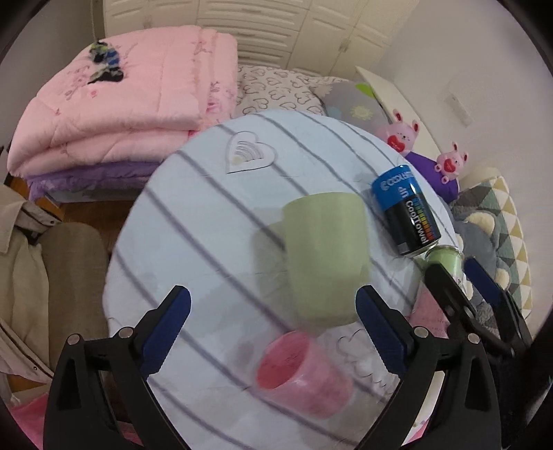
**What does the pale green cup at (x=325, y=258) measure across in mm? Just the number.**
71

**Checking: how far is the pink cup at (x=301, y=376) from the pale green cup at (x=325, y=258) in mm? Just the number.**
89

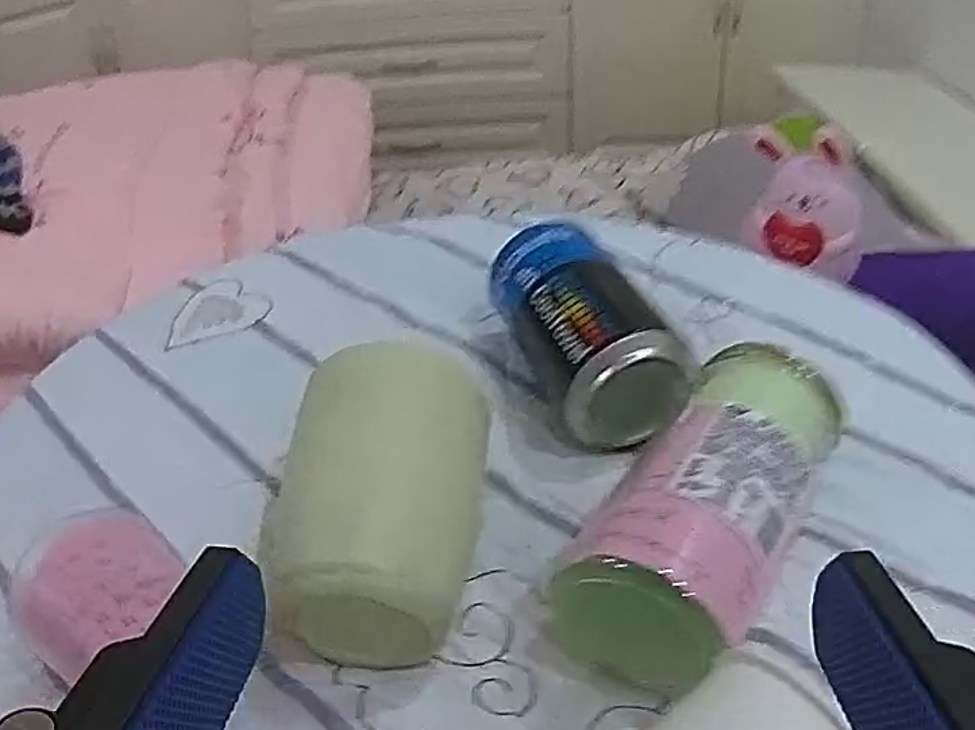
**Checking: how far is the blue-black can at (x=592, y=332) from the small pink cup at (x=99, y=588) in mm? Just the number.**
220

